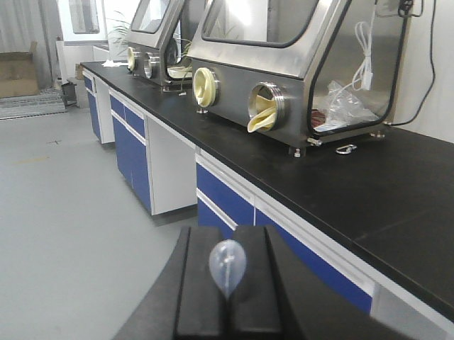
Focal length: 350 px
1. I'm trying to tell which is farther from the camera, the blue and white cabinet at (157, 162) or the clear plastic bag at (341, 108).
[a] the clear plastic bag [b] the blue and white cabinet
[b]
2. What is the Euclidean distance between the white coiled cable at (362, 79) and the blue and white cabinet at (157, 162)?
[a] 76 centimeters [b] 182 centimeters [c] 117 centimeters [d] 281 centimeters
[c]
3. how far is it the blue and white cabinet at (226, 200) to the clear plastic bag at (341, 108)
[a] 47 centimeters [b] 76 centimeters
[a]
